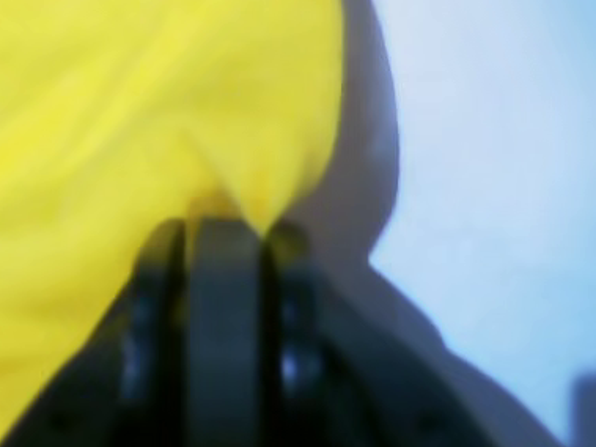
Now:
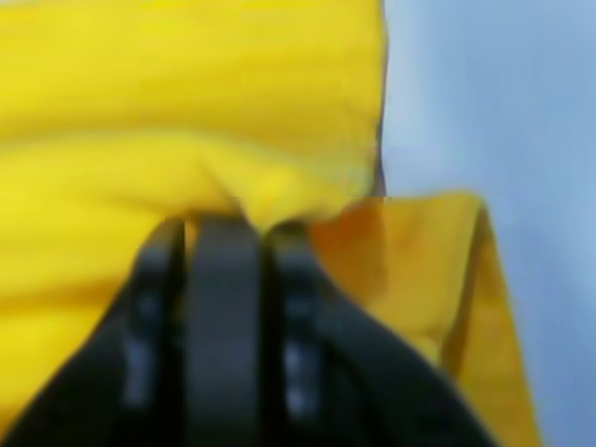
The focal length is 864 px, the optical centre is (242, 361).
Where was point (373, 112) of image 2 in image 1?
out of view
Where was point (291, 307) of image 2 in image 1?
on the gripper
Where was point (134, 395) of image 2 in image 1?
on the gripper
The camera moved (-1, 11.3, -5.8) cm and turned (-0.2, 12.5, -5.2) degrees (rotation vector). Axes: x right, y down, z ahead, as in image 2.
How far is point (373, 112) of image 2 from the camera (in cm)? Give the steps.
Match in image 1: out of view, so can't triangulate
Estimated depth: about 17.4 cm
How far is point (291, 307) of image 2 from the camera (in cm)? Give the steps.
Match in image 1: it moves with the camera, so can't triangulate
Estimated depth: about 9.7 cm
